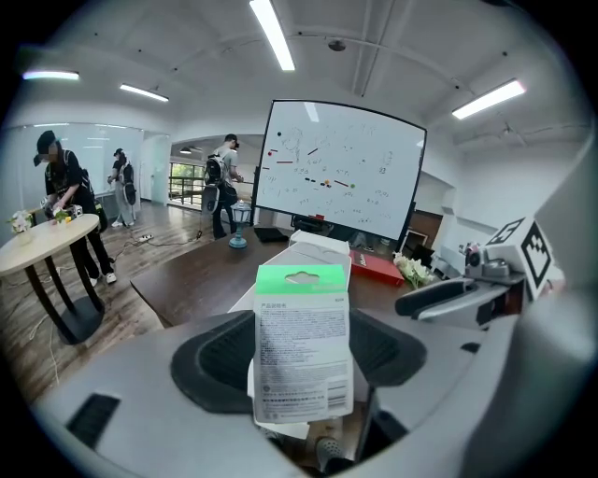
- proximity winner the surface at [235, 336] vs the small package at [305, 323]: The surface at [235, 336]
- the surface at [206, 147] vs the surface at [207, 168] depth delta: 1.467 meters
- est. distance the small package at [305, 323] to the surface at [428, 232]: 4.413 meters
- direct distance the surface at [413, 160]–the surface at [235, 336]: 1.242 meters
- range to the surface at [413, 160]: 0.756 meters
